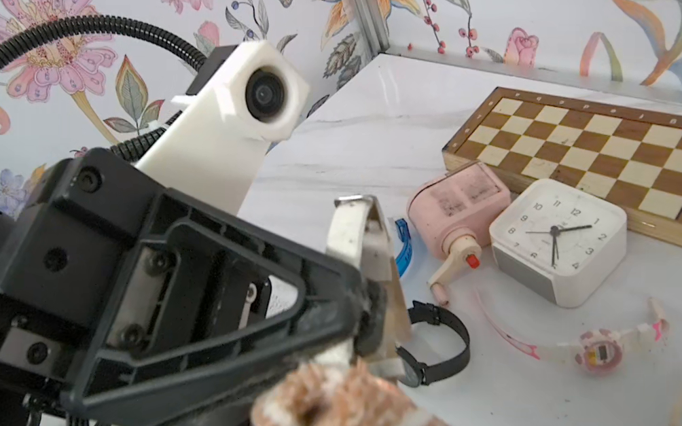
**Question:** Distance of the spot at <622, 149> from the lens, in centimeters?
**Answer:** 45.6 cm.

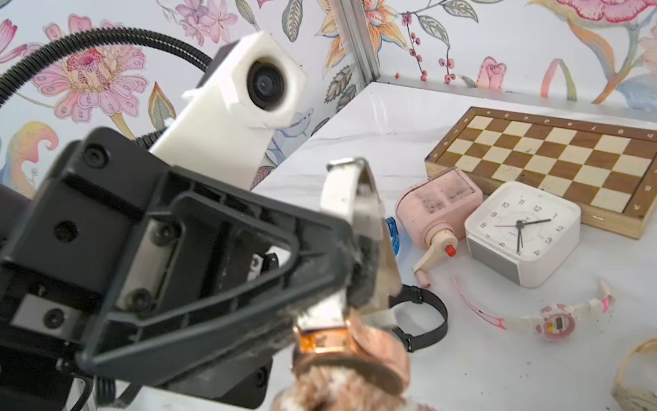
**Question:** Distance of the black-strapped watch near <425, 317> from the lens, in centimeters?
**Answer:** 39.6 cm.

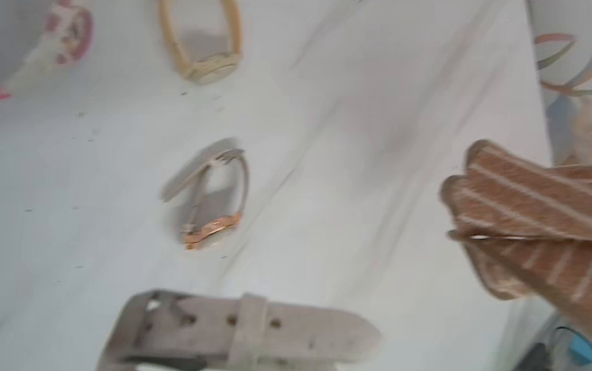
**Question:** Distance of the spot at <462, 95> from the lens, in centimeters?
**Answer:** 43.1 cm.

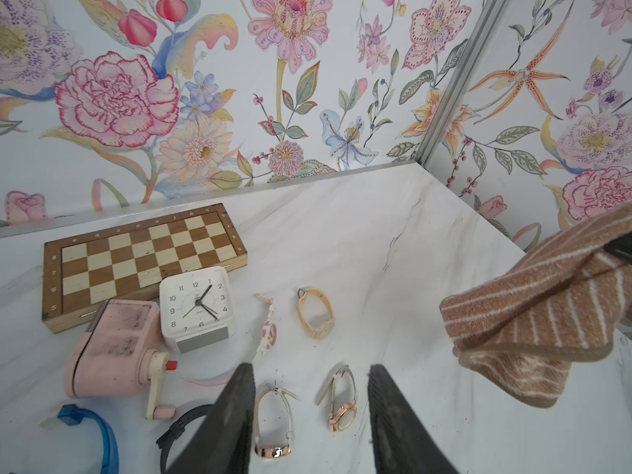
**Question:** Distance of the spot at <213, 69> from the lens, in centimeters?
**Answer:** 43.7 cm.

